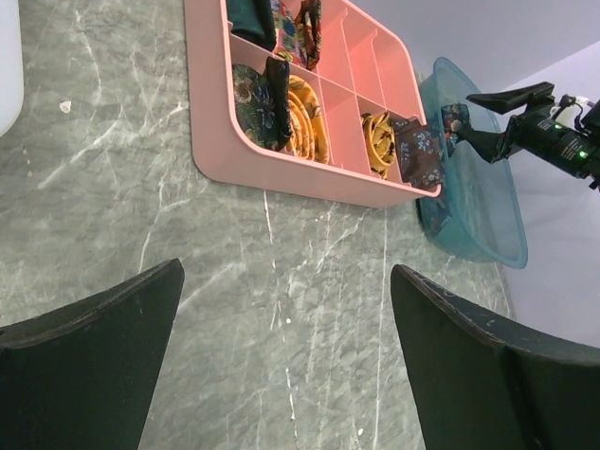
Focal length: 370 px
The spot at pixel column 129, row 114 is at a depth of 31 centimetres.
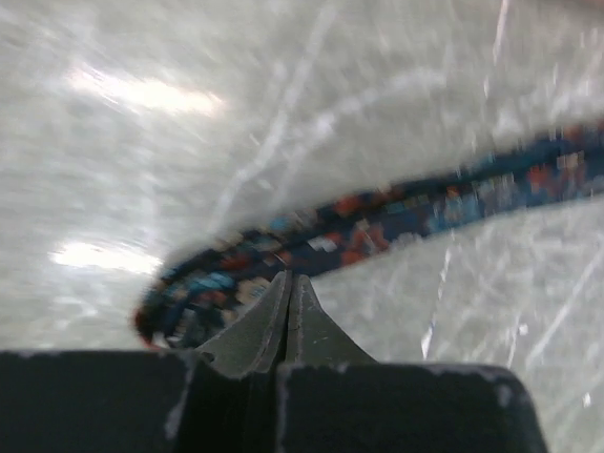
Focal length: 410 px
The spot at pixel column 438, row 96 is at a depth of 28 centimetres.
